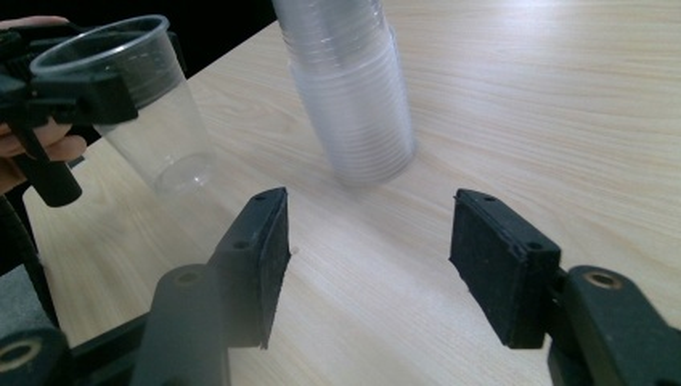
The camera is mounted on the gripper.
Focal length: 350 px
### Estimate the camera's range to the surface at <119, 187>. Tell me briefly.
376 mm from the camera.

### What's the depth of the surface at <73, 320> in this frame? Tell me briefly.
Approximately 260 mm.

### Checking: how far is the surface at <20, 53> from my camera right now? Answer in a sentence.
I'd estimate 203 mm.

### Compute the depth of the surface at <313, 44> in camera coordinates. Answer in a sentence.
I'd say 197 mm.

### What depth does the camera see the surface at <188, 251> at? Answer in a sentence.
That's 273 mm.

